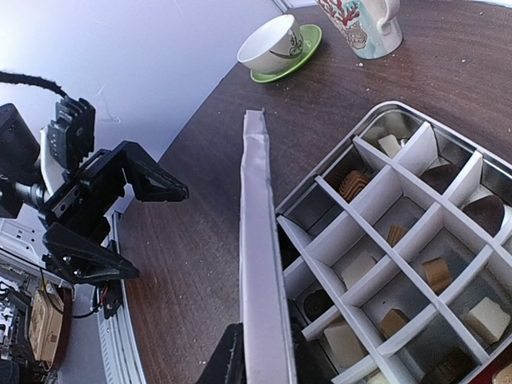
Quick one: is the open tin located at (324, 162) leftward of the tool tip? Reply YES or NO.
NO
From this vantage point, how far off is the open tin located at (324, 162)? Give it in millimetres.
215 millimetres
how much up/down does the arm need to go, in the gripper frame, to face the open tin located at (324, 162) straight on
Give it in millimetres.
up by 21 millimetres
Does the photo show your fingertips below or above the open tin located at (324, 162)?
below
